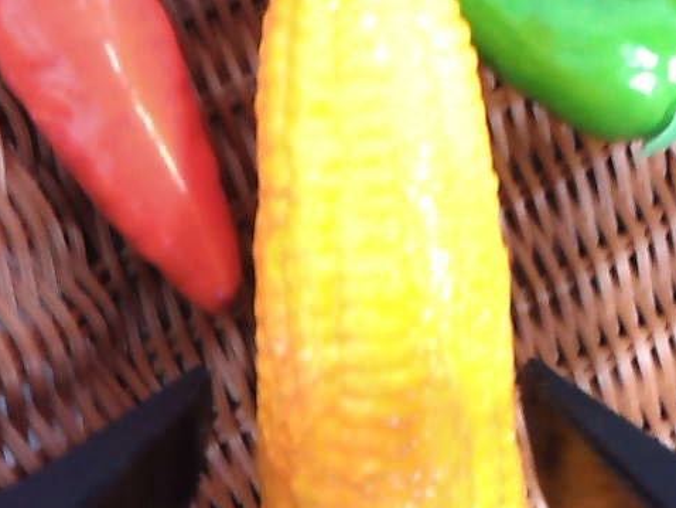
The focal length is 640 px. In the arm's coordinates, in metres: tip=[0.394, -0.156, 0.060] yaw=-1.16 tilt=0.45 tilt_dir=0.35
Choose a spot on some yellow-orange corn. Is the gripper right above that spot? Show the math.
Yellow-orange corn: at (388, 312)
Where the gripper would land: (373, 380)
Offset right in the image ≈ 0.002 m
Offset up in the image ≈ 0.014 m
Image right, in the arm's axes = (cos(yaw), sin(yaw)) = (cos(-1.16), sin(-1.16)) = (0.399, -0.917)
Image up, in the arm's axes = (-sin(yaw), cos(yaw)) = (0.917, 0.399)
Move = offset right × image right + offset up × image up = 0.002 × (0.399, -0.917) + 0.014 × (0.917, 0.399) = (0.014, 0.004) m
New position = tip + move = (0.394, -0.156) + (0.014, 0.004) = (0.408, -0.152) m
Length of the move = √(0.014² + 0.004²) = 0.015 m
Lined up (within 0.02 m)? 0.015 < 0.02, so yes
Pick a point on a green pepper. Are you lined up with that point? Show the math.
Green pepper: at (569, 14)
Where the gripper would land: (373, 380)
Offset right in the image ≈ 0.036 m
Offset up in the image ≈ 0.068 m
Image right, in the arm's axes = (cos(yaw), sin(yaw)) = (cos(-1.16), sin(-1.16)) = (0.399, -0.917)
Image up, in the arm's axes = (-sin(yaw), cos(yaw)) = (0.917, 0.399)
Move = offset right × image right + offset up × image up = 0.036 × (0.399, -0.917) + 0.068 × (0.917, 0.399) = (0.077, -0.006) m
New position = tip + move = (0.394, -0.156) + (0.077, -0.006) = (0.471, -0.162) m
Length of the move = √(0.077² + (-0.006)²) = 0.077 m
Lined up (within 0.02 m)? 0.077 ≥ 0.02, so no
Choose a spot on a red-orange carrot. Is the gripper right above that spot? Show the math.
Red-orange carrot: at (88, 84)
Where the gripper would land: (373, 380)
Offset right in the image ≈ -0.053 m
Offset up in the image ≈ 0.057 m
Image right, in the arm's axes = (cos(yaw), sin(yaw)) = (cos(-1.16), sin(-1.16)) = (0.399, -0.917)
Image up, in the arm's axes = (-sin(yaw), cos(yaw)) = (0.917, 0.399)
Move = offset right × image right + offset up × image up = -0.053 × (0.399, -0.917) + 0.057 × (0.917, 0.399) = (0.031, 0.071) m
New position = tip + move = (0.394, -0.156) + (0.031, 0.071) = (0.425, -0.085) m
Length of the move = √(0.031² + 0.071²) = 0.077 m
Lined up (within 0.02 m)? 0.077 ≥ 0.02, so no
